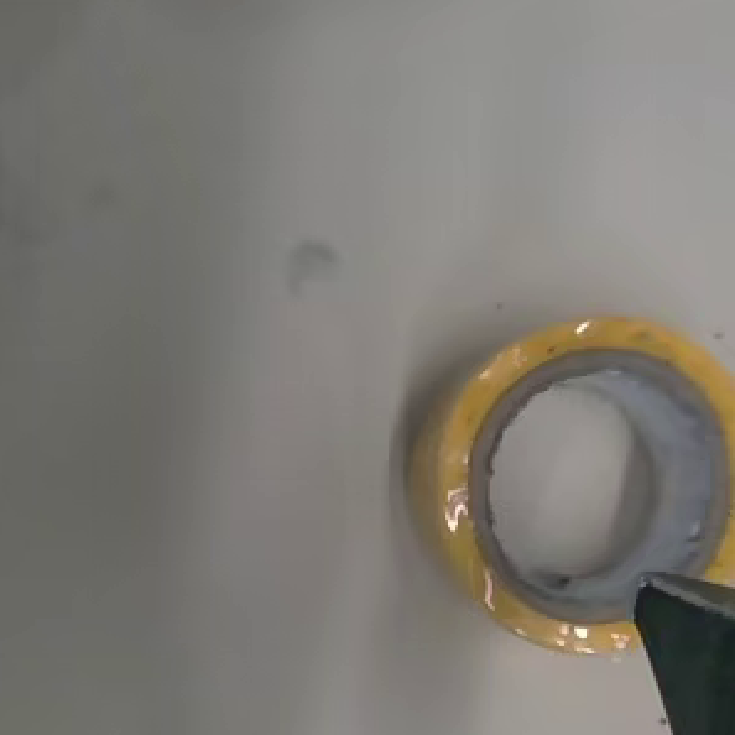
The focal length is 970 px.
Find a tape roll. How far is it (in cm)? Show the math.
Position in the image: (684, 407)
Endpoints: (456, 578), (733, 381)
Span in pixels = sqrt((733 - 456)^2 + (578 - 381)^2) = 340 px
Physical span: about 4.4 cm
Distance = focal length * physical span / span in pixels = 970 * 4.4 / 340 = 12.6 cm
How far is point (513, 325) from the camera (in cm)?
12.9
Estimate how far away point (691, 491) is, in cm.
12.7
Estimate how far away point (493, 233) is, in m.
0.128
